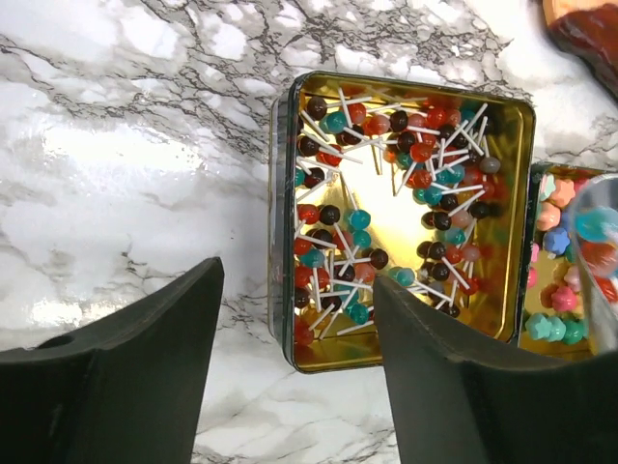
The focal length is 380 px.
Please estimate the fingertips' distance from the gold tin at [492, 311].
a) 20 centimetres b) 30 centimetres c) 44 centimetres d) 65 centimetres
a
